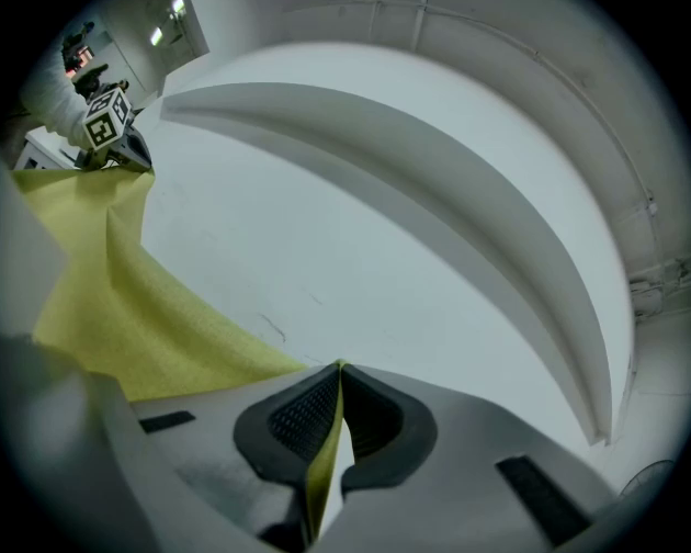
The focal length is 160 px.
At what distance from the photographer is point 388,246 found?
0.344m

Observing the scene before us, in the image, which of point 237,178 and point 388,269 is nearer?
point 388,269

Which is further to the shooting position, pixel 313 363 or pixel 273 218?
pixel 273 218

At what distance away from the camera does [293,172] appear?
1.269 feet

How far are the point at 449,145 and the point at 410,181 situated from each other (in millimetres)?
142

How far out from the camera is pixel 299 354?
286mm

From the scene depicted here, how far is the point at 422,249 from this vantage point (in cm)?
34.5

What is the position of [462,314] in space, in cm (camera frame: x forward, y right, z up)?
(31.3, 25.5, -8.1)

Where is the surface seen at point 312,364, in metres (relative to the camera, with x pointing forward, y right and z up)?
(0.283, -0.062, -0.165)

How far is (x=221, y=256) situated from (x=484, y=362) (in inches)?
25.76

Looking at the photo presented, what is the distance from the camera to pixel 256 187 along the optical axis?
375 mm

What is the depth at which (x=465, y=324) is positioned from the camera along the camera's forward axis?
308mm

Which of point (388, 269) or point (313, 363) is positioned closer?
point (313, 363)

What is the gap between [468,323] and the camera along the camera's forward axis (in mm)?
309

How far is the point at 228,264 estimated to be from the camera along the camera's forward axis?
12.75 inches

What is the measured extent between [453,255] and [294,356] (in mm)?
405

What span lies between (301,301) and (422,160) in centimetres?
41.7
